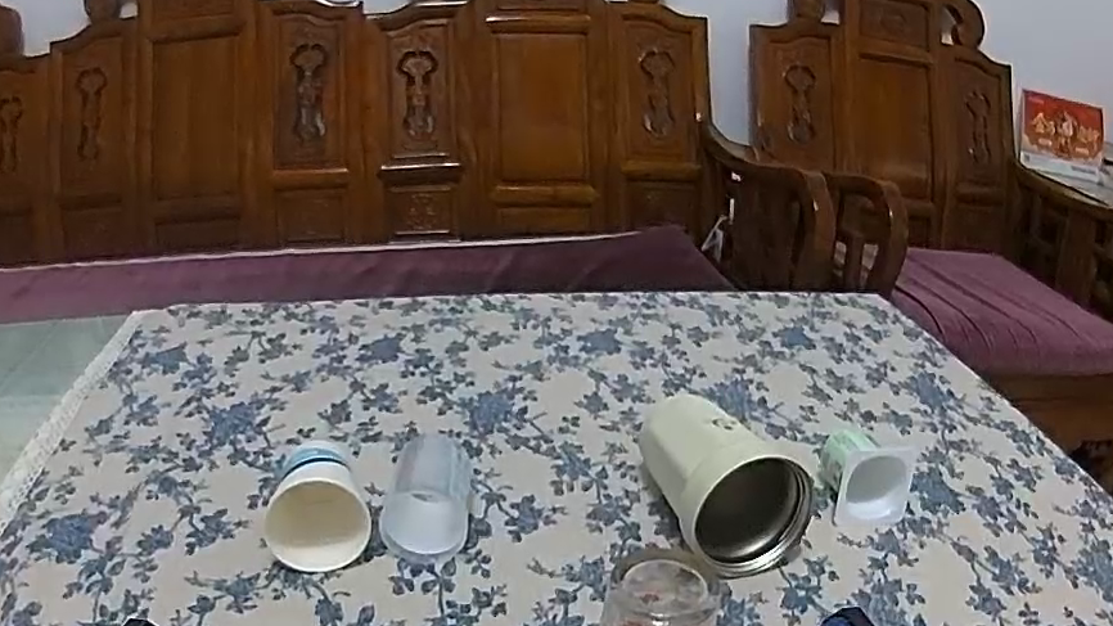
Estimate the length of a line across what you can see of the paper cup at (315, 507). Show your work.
True span ≈ 6.6 cm
Edges: (267, 507), (368, 507)
Span in the image = 368 - 267 = 101 px
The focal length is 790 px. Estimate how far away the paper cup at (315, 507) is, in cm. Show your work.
Distance from the camera = focal length × true span / span in the image = 790 × 6.6 / 101 = 51.6 cm
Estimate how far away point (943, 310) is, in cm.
118.2
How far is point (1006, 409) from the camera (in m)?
0.717
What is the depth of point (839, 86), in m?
1.528
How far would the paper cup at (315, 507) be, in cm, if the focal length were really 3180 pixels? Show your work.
Distance from the camera = focal length × true span / span in the image = 3180 × 6.6 / 101 = 207.8 cm
